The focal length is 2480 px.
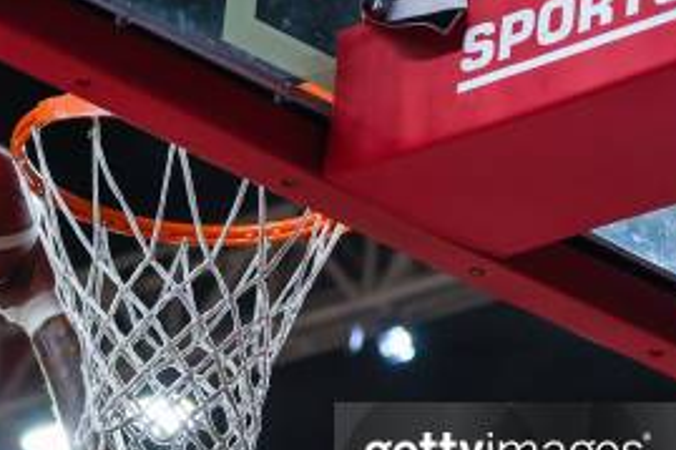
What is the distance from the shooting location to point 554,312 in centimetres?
315

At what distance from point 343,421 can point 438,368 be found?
1.27 feet

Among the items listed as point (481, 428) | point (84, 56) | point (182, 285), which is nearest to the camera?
point (84, 56)

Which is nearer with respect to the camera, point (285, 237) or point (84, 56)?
point (84, 56)

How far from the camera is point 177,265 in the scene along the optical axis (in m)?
3.46

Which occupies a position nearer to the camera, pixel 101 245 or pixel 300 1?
pixel 300 1

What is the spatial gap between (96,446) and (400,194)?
897mm

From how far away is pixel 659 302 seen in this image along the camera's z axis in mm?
3193

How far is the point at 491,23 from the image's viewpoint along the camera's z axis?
112 inches

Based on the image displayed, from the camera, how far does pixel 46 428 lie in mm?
8035

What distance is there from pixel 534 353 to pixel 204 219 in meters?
5.14

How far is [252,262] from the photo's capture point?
3.49 metres

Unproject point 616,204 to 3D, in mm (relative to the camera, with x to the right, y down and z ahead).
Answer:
(327, -23, 2942)

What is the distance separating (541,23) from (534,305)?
0.48m

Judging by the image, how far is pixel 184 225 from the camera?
357 centimetres

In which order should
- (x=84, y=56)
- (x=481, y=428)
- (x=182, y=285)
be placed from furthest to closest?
(x=481, y=428)
(x=182, y=285)
(x=84, y=56)

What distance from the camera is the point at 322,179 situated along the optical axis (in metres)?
2.87

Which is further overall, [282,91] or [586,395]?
[586,395]

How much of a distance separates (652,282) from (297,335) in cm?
464

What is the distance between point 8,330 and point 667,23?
561 cm

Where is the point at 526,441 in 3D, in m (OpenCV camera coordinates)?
(0.66, 0.76, 8.74)

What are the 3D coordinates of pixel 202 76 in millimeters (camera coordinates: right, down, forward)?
(-150, -164, 2755)

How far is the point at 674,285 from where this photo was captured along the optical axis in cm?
321
